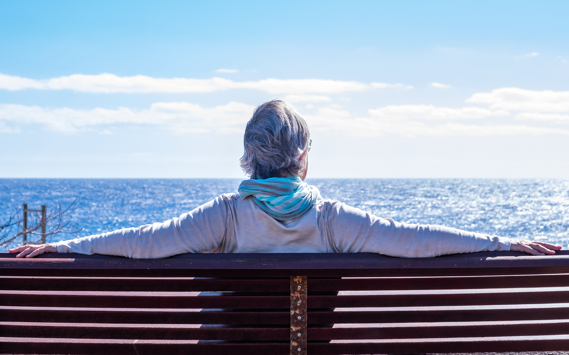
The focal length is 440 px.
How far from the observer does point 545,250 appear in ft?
5.56

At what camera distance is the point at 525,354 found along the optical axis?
2.16 m

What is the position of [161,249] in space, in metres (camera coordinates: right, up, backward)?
(-0.45, -0.26, -1.60)

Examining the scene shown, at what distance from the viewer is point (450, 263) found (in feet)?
5.18

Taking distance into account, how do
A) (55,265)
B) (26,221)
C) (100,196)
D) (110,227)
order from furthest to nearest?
(100,196) → (110,227) → (26,221) → (55,265)

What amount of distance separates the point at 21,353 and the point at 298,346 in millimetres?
1068

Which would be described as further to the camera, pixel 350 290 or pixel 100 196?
pixel 100 196

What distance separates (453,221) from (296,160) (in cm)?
3268

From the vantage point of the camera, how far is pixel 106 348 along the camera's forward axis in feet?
5.47

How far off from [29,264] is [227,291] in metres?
0.72

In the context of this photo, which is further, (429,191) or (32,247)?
(429,191)

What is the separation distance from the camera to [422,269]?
159 centimetres

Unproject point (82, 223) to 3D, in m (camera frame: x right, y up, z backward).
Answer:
(-14.28, -3.25, -31.09)

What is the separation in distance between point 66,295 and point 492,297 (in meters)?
1.58

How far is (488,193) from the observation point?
223 ft

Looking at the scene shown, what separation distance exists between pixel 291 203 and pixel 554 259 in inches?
39.3

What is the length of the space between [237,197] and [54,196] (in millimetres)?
70699

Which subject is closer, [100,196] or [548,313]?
[548,313]

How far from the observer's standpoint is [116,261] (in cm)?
157

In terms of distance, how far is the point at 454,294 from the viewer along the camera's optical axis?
1629 millimetres

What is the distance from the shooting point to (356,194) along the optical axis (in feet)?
205

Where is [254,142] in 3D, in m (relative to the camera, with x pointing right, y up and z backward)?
(-0.12, 0.14, -1.80)

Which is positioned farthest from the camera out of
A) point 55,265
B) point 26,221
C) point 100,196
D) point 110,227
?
point 100,196
